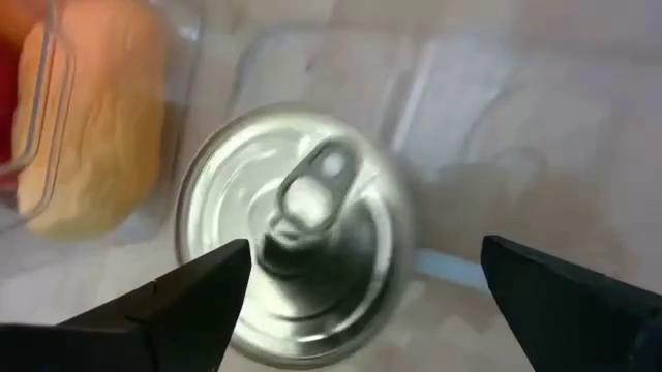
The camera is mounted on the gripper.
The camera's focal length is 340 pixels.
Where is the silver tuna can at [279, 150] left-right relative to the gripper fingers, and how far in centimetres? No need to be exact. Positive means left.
3
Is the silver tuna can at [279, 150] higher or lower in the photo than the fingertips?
higher
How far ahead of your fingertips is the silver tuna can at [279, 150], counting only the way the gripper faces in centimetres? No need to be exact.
4
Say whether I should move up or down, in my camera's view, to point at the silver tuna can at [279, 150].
up
